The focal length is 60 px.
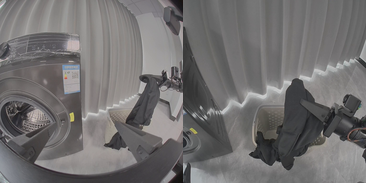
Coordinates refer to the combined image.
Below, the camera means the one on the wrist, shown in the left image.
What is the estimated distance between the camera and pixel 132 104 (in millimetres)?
1333

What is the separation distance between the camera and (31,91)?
0.523 ft

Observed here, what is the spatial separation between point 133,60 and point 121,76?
603 millimetres

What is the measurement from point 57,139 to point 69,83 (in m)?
0.33

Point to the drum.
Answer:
[22,116]

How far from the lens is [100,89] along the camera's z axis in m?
0.87

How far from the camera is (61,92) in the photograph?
0.21 m

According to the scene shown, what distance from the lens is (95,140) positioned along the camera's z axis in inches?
22.58

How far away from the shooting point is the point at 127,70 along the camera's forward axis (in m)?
1.19

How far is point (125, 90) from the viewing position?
1.32 m

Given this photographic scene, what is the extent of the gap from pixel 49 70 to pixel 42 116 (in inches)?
19.96

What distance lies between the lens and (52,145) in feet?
0.87

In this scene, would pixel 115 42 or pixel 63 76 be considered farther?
pixel 115 42

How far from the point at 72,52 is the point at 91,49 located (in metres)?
0.66

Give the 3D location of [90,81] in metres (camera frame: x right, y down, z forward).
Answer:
(-0.019, -0.136, 0.836)

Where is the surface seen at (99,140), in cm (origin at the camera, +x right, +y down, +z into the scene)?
(9.8, 53.4, 57.2)

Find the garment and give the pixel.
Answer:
(146, 100)

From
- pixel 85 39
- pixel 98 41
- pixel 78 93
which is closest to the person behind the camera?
pixel 78 93

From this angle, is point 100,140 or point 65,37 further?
point 100,140
